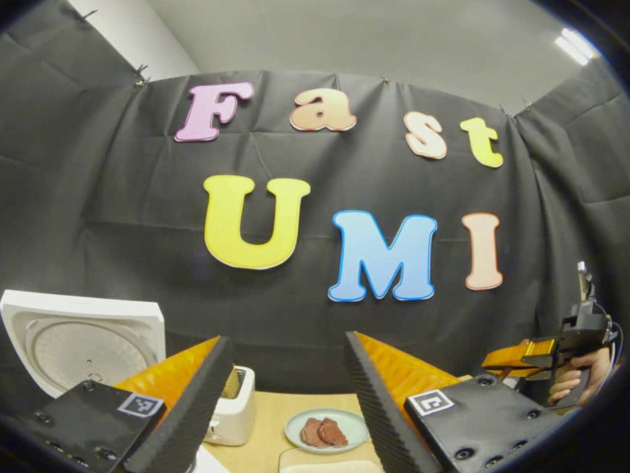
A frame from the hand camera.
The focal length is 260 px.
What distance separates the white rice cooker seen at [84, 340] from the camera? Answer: 21.4cm
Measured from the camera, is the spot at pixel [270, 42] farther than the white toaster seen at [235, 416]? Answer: yes
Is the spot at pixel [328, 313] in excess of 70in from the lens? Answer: no
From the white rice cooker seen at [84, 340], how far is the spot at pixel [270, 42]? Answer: 246.9cm
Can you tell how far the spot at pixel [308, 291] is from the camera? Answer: 79.4cm
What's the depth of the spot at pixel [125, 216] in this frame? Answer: 74.8cm
